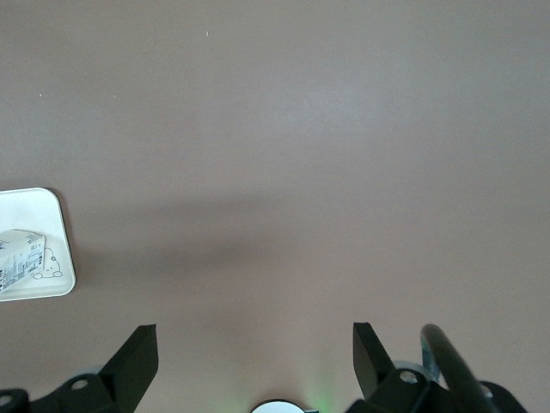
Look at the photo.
Query: Could you check if the spot at pixel (x=369, y=283) is closer to the camera than 1000 mm?
Options: Yes | No
Result: Yes
Query: how far is the spot at pixel (x=238, y=40) from the spot at pixel (x=249, y=38) in real life
Result: 20 mm
Query: Any idea how far the spot at pixel (x=537, y=389) is from the spot at pixel (x=506, y=118)?
Options: 588 mm | 908 mm | 381 mm
Result: 588 mm
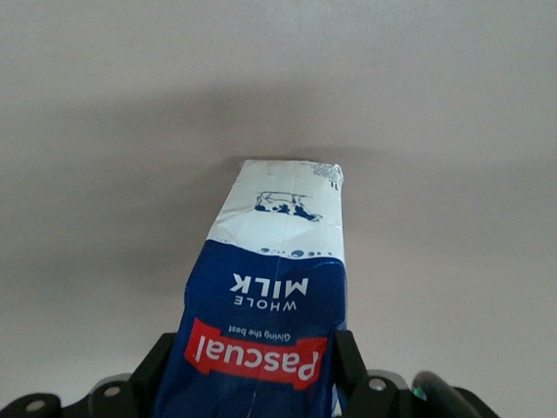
Query: Could you check if the spot at pixel (x=152, y=212) is closer to the camera than 100 mm?
Options: Yes | No
Result: No
Query: how far is the spot at pixel (x=256, y=261) from the spot at pixel (x=389, y=277) in real life
Options: 165 mm | 555 mm | 371 mm | 248 mm
Result: 248 mm
Query: Any idea how far the spot at pixel (x=374, y=68) is from the spot at pixel (x=152, y=212)?
Options: 155 mm | 105 mm | 338 mm | 229 mm
Result: 229 mm
